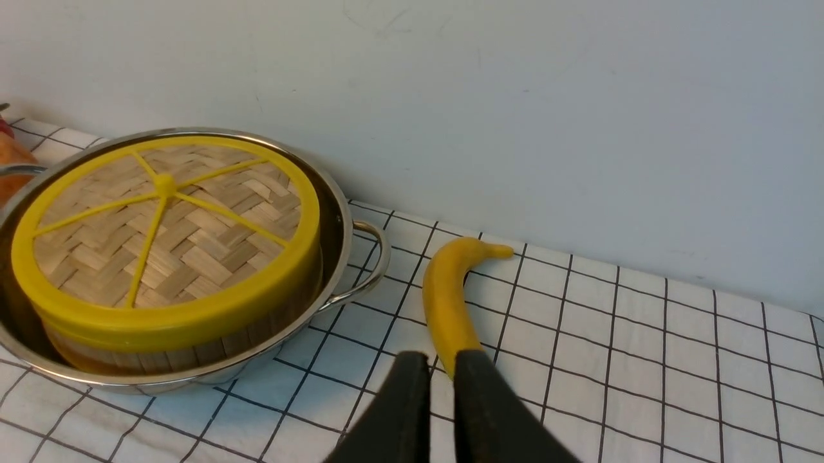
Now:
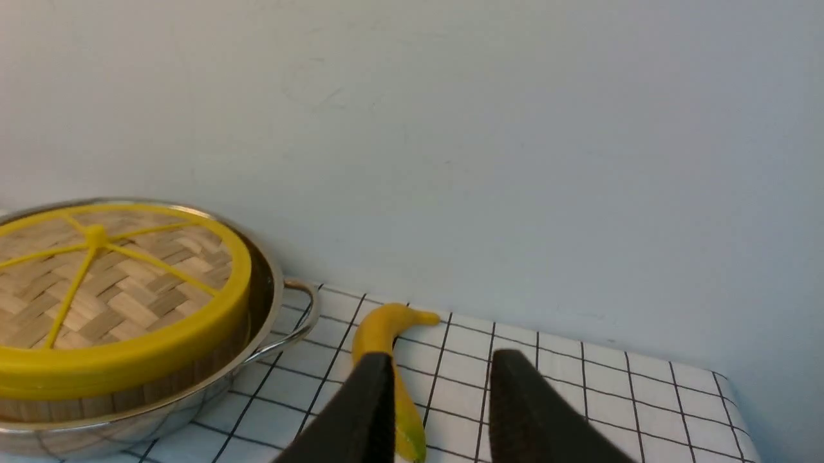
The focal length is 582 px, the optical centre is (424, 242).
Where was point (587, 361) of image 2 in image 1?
[670, 301]
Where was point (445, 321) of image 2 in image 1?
[519, 254]
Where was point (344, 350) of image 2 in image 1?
[415, 285]
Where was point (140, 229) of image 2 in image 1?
[208, 173]
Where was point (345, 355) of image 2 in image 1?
[416, 291]
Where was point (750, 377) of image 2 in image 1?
out of view
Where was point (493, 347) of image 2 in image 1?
[568, 283]
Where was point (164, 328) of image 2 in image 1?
[237, 285]
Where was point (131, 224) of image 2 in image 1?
[200, 165]
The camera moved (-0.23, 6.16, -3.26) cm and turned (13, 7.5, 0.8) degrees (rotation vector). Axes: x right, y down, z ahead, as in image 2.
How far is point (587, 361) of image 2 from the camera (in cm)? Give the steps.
Same point in image 1: (670, 301)
Lens distortion: small
Corrected for the turn = (670, 301) rotated by (-13, -7.5, -0.8) degrees = (595, 431)
Disparity in y = 431 - 361 = 70 px
Pixels from centre = 431 - 242 = 189 px
Depth = (focal length * move down - pixels from centre * move ahead) / disparity = (582 * 6.16 - 189 * (-3.26)) / 70 = (3585.12 - (-616.14)) / 70 = 4201.26 / 70 = 60.0 cm
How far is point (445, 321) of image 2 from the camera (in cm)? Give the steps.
Same point in image 1: (519, 254)
Lens distortion: small
Corrected for the turn = (519, 254) rotated by (-13, -7.5, -0.8) degrees = (444, 387)
Disparity in y = 387 - 321 = 66 px
Pixels from centre = 387 - 242 = 145 px
Depth = (focal length * move down - pixels from centre * move ahead) / disparity = (582 * 6.16 - 145 * (-3.26)) / 66 = (3585.12 - (-472.7)) / 66 = 4057.82 / 66 = 61.5 cm
